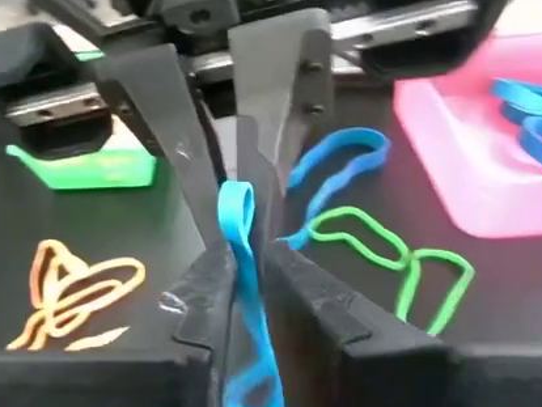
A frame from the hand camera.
If I wanted my jaws lined up with the pink basket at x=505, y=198, how far would I slide sideways, in cm? right 17.1 centimetres
How much does the wrist need to advance for the fingertips to be even with the pink basket, in cm? 14.9 centimetres
